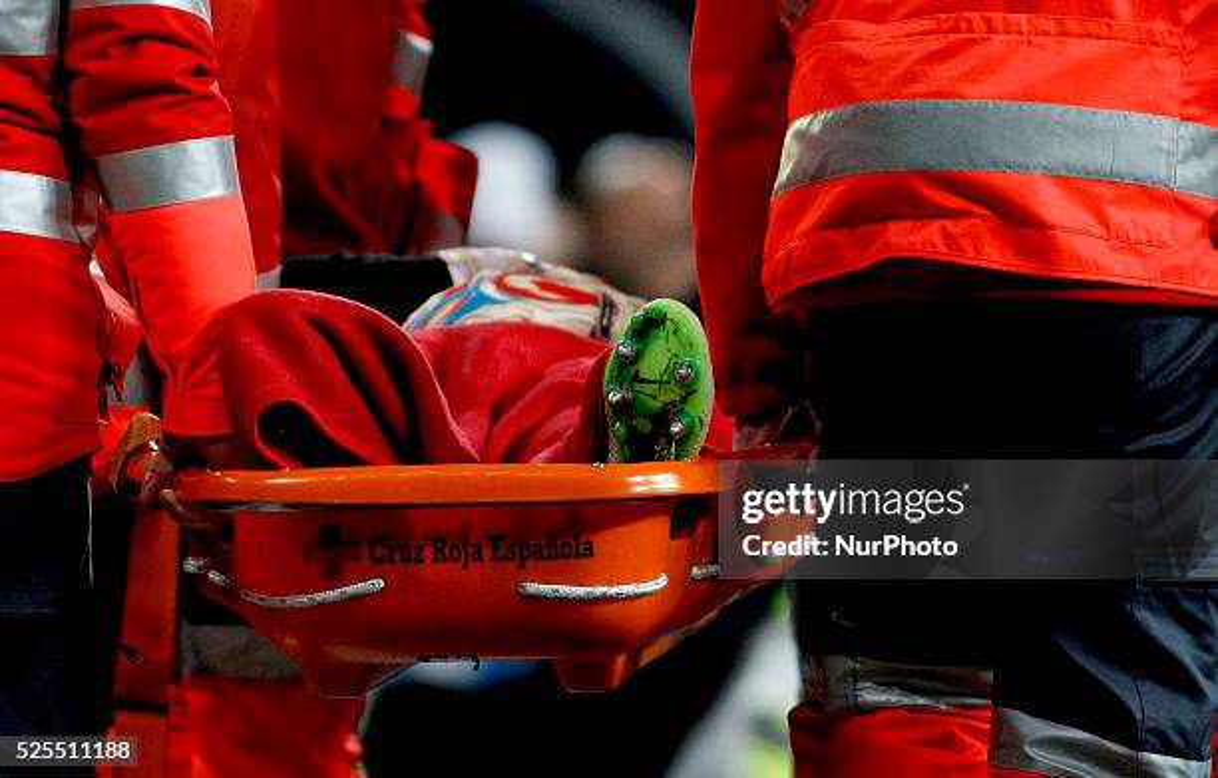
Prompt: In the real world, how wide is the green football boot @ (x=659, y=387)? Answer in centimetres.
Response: Approx. 11.6 cm.

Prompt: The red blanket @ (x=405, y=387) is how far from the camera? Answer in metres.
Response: Approx. 2.838 m.

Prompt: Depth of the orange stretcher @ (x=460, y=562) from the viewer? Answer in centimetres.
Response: Approx. 267.4 cm.

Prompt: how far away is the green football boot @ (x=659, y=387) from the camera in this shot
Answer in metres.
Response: Approx. 2.784 m.

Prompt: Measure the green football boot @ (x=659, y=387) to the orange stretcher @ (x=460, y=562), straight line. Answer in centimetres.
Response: Approx. 29.6 cm.

